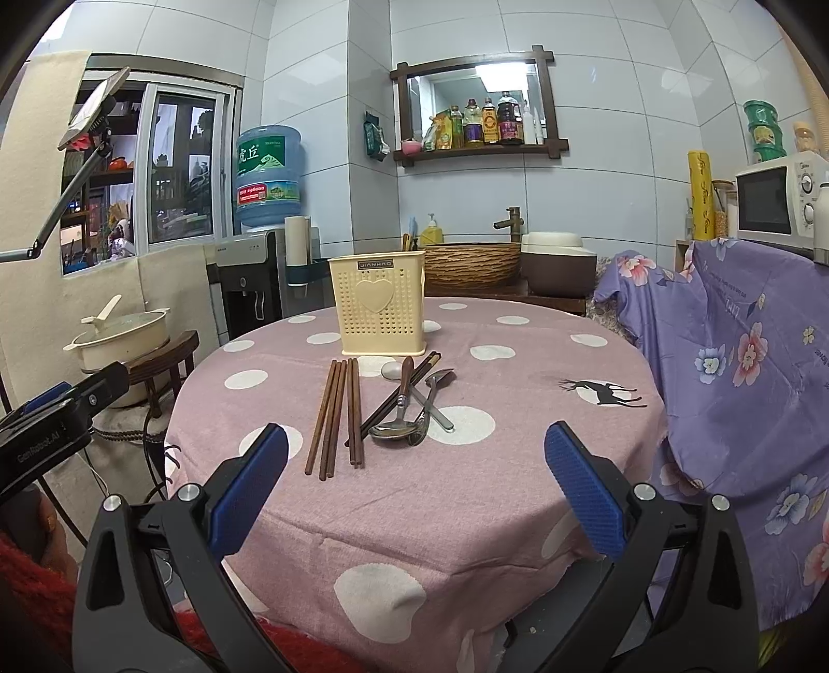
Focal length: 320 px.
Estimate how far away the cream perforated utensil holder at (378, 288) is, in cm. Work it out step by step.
Physical size ≈ 13.1 cm
Edge pixels: (336, 304), (422, 303)
Size in the image = √((422 - 336)² + (304 - 303)²) = 86 px
Distance from the camera = focal length · physical size / size in the image = 320 · 13.1 / 86 = 48.7 cm
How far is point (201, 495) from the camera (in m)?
0.061
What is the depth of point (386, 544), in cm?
17.5
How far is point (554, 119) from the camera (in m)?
1.006
